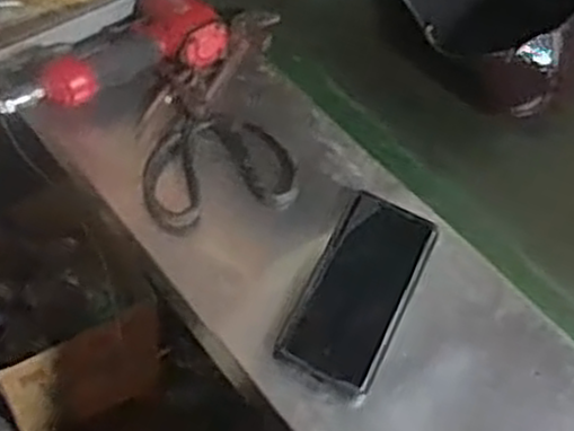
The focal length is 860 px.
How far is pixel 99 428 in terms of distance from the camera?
1.528 metres

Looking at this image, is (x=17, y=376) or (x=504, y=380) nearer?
(x=504, y=380)

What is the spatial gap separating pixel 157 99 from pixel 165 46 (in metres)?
0.052

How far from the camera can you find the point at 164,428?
153.8 centimetres

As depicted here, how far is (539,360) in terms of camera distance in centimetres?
73.0

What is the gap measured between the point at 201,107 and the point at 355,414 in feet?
1.009

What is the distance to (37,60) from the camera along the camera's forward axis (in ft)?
2.645

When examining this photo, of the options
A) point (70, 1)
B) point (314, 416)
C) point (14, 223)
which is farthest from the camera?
point (14, 223)

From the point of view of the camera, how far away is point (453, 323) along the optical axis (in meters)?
0.730

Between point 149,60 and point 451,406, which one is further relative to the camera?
point 149,60

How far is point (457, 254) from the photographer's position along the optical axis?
2.458ft

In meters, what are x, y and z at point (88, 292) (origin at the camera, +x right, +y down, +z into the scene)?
(-0.339, 0.131, 1.456)

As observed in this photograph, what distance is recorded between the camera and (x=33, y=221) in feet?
4.659

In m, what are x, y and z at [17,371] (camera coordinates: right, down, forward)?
(-0.395, 0.229, 1.249)

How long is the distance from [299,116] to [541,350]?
293 millimetres

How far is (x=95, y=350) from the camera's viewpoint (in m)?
1.527

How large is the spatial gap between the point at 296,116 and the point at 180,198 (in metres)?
0.144

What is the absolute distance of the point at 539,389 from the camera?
720mm

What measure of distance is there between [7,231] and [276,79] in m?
0.757

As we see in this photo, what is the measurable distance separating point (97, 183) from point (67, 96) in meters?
0.094

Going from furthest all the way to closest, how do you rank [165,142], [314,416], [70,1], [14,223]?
1. [14,223]
2. [70,1]
3. [165,142]
4. [314,416]

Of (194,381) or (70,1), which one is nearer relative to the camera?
(70,1)

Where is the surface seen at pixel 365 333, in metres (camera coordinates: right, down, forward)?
(0.061, 0.093, 0.713)
